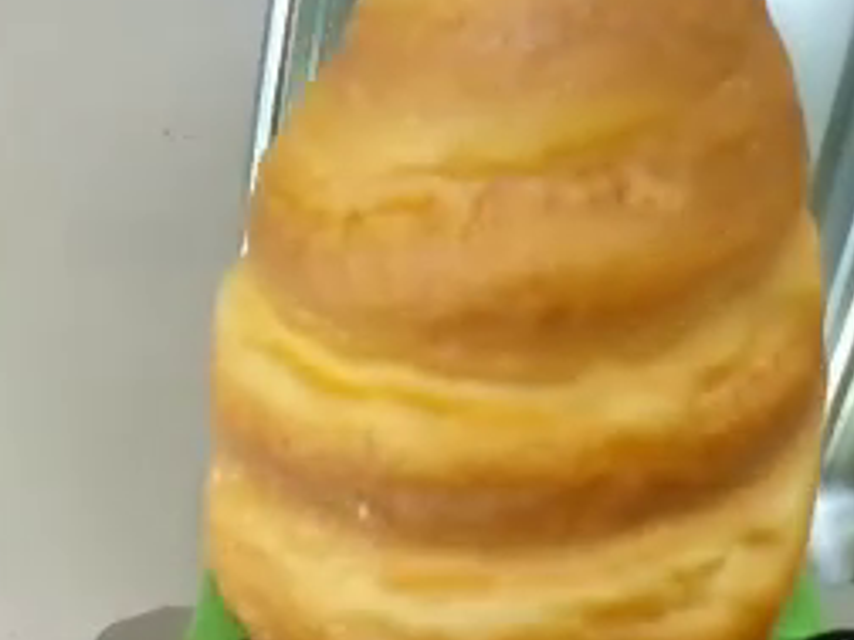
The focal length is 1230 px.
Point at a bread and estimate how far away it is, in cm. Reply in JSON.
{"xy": [516, 367], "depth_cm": 9.2}
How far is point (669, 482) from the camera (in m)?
0.095
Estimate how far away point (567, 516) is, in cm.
9.4
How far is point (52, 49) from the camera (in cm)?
23.4
